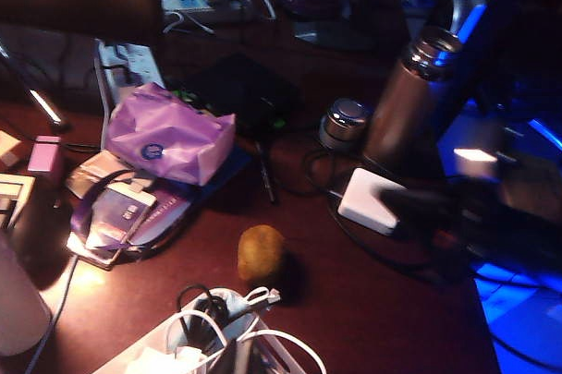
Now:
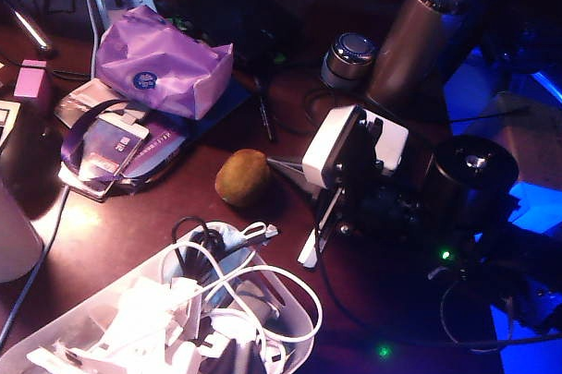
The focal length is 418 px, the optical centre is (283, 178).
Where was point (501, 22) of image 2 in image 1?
[492, 75]
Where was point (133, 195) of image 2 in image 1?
[139, 261]
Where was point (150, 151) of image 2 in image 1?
[156, 218]
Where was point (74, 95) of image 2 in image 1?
[84, 167]
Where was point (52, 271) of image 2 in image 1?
[59, 342]
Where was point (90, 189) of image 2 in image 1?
[97, 258]
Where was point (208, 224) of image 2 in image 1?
[212, 291]
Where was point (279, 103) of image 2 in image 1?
[280, 166]
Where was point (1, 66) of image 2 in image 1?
[17, 142]
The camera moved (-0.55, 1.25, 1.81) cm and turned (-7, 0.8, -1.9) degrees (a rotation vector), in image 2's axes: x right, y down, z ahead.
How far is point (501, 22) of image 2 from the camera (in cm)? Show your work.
In image 1: (492, 75)
Lens distortion: small
Corrected for the turn = (492, 75) rotated by (7, -0.8, 1.9) degrees = (497, 27)
Shift in y = 27 - 22 = 5 px, too small to triangulate
Depth ≈ 171.5 cm
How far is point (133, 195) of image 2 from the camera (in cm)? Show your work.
In image 1: (139, 261)
Lens distortion: small
Corrected for the turn = (139, 261) rotated by (7, -0.8, 1.9) degrees = (133, 204)
Shift in y = 204 - 195 = 9 px, too small to triangulate
Depth ≈ 48.5 cm
